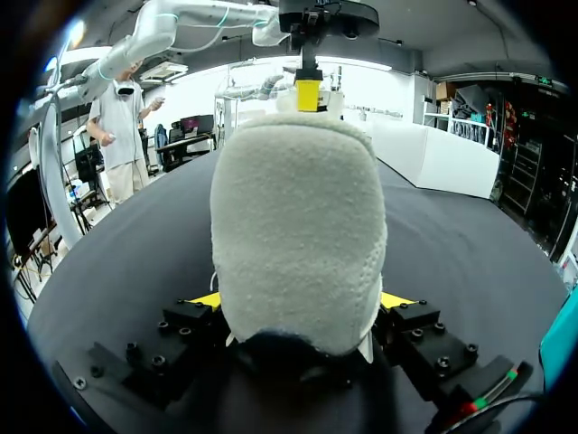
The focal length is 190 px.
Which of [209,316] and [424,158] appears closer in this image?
[209,316]

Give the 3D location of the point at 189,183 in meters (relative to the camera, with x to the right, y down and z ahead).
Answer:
(-0.251, -0.085, 0.359)

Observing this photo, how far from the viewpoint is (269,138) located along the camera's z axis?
0.054 metres

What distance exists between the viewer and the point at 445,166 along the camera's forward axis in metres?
0.329

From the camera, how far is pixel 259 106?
11.929 feet

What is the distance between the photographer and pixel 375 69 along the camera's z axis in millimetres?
3231

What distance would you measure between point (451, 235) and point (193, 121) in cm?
556.0

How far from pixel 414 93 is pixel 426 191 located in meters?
5.061

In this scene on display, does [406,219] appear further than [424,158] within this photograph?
No

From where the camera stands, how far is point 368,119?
3370 mm

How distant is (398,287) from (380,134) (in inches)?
22.64

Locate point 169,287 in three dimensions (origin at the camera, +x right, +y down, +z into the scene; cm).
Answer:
(-12.0, 5.8, 13.2)

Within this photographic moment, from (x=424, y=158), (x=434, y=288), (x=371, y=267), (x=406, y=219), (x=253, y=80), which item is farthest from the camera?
(x=253, y=80)

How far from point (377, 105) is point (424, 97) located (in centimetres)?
152.2

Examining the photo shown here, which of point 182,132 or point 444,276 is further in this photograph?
point 182,132

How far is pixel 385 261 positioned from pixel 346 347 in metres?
0.127

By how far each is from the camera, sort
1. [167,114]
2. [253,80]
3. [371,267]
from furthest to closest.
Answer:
[167,114] → [253,80] → [371,267]

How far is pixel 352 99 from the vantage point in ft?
11.604

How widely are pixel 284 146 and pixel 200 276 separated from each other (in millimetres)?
146

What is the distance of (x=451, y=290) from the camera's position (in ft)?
0.428

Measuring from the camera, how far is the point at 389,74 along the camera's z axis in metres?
3.245

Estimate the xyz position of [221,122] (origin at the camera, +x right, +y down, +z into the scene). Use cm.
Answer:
(-88.9, -109.7, 173.8)

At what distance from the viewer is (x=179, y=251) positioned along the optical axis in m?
0.173
